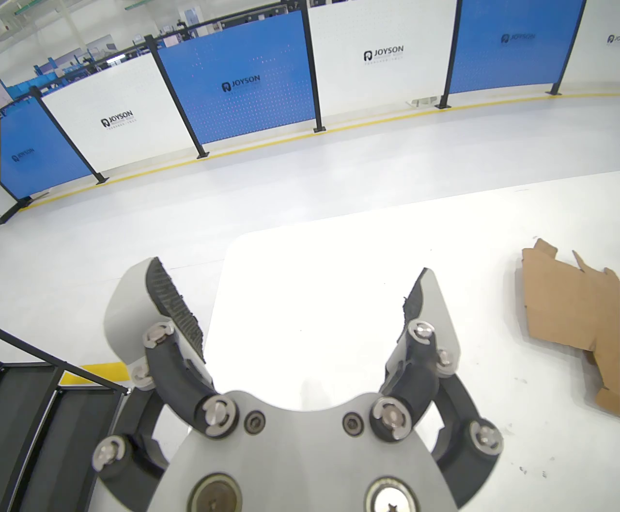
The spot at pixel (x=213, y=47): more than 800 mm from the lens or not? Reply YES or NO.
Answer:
YES
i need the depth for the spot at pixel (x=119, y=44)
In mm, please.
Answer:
2455 mm
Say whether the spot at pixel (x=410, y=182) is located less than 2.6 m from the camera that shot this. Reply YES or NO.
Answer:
YES
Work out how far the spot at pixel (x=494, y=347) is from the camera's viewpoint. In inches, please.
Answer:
11.0 in
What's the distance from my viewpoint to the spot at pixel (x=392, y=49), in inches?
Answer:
79.9 in
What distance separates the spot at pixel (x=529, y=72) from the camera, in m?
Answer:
2.150 m
